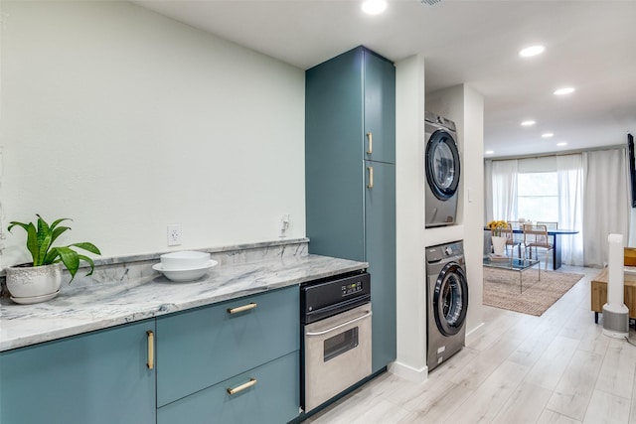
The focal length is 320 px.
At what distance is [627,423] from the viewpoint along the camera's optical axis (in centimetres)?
182

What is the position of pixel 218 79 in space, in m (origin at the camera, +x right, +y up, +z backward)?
(-0.64, 0.85, -2.06)

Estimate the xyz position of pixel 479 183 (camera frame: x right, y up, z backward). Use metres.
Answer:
(1.58, 0.28, -3.12)

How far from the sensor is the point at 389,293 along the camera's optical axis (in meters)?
2.34

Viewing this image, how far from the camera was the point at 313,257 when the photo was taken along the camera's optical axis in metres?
2.39

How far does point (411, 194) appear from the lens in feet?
7.57

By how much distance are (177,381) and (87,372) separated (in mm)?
336

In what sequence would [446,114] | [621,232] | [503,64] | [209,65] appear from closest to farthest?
[209,65] → [503,64] → [446,114] → [621,232]

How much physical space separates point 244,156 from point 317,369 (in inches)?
56.0

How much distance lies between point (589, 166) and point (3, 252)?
28.4ft

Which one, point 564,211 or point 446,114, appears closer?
point 446,114

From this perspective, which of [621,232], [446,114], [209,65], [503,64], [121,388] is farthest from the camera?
[621,232]

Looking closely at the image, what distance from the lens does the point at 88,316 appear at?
1146 mm

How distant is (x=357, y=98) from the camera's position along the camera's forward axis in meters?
2.17

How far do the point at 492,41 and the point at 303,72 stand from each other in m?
1.34

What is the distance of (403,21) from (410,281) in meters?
1.70

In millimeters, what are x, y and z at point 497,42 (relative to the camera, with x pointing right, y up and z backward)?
(1202, 1138, -2137)

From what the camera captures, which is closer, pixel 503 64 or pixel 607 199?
pixel 503 64

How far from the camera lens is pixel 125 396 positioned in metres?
1.19

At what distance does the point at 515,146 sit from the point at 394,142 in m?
5.15

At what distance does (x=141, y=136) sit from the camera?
1.74 m

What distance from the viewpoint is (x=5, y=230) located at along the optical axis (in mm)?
1375

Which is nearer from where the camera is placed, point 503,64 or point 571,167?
point 503,64
